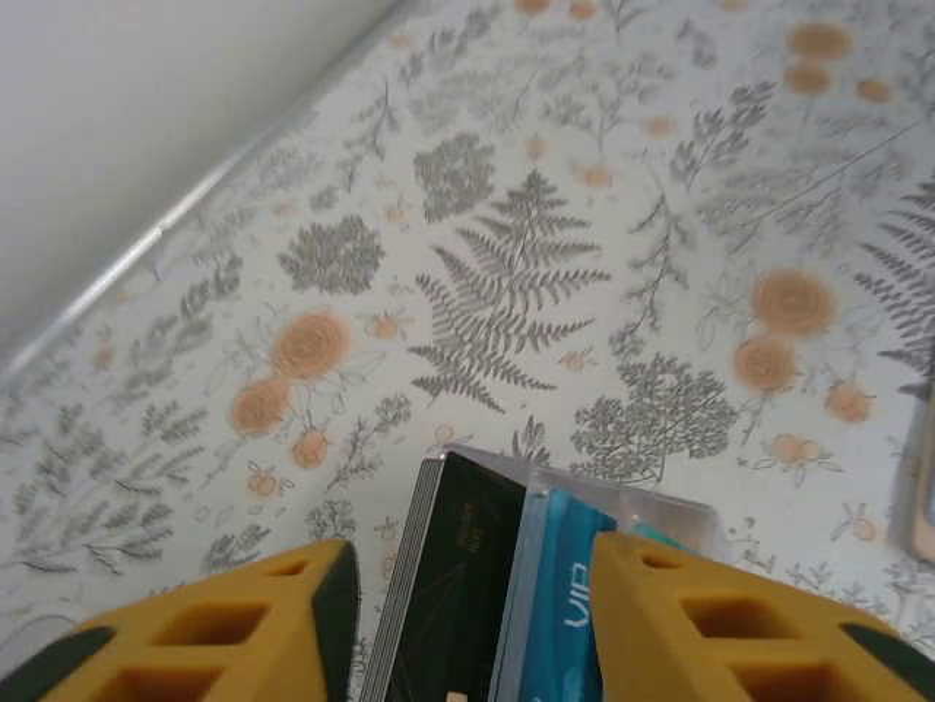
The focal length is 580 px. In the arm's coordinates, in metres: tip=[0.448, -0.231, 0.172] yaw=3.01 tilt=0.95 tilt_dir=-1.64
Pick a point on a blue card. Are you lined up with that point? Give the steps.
Blue card: at (563, 585)
Where the gripper would land if lowered vertically: (504, 616)
Error right in the image ≈ 0.020 m
Error up in the image ≈ 0.010 m
Image right, in the arm's axes = (cos(yaw), sin(yaw)) = (cos(3.01), sin(3.01)) = (-0.991, 0.131)
Image up, in the arm's axes = (-sin(yaw), cos(yaw)) = (-0.131, -0.991)
Move = error right × image right + error up × image up = 0.020 × (-0.991, 0.131) + 0.010 × (-0.131, -0.991) = (-0.021, -0.007) m
New position = tip + move = (0.448, -0.231) + (-0.021, -0.007) = (0.427, -0.238) m
Distance to move = √((-0.021)² + (-0.007)²) = 0.022 m
Lined up (within 0.02 m)? 0.022 ≥ 0.02, so no
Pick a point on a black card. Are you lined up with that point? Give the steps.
Black card: at (460, 569)
Where the gripper would land if lowered vertically: (504, 616)
Error right in the image ≈ -0.014 m
Error up in the image ≈ 0.014 m
Image right, in the arm's axes = (cos(yaw), sin(yaw)) = (cos(3.01), sin(3.01)) = (-0.991, 0.131)
Image up, in the arm's axes = (-sin(yaw), cos(yaw)) = (-0.131, -0.991)
Move = error right × image right + error up × image up = -0.014 × (-0.991, 0.131) + 0.014 × (-0.131, -0.991) = (0.012, -0.016) m
New position = tip + move = (0.448, -0.231) + (0.012, -0.016) = (0.460, -0.247) m
Distance to move = √(0.012² + (-0.016)²) = 0.02000 m
Lined up (within 0.02 m)? 0.02000 ≥ 0.02, so no
